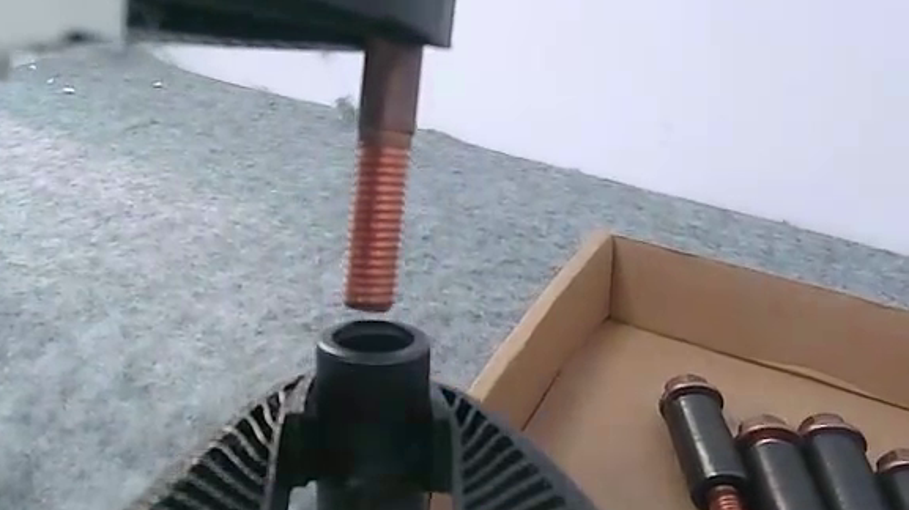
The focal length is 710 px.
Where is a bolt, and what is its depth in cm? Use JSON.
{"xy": [711, 463], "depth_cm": 21.2}
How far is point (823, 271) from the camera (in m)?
0.360
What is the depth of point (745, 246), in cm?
38.1
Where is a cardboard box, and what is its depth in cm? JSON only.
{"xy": [637, 314], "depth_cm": 29.9}
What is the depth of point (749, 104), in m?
0.400
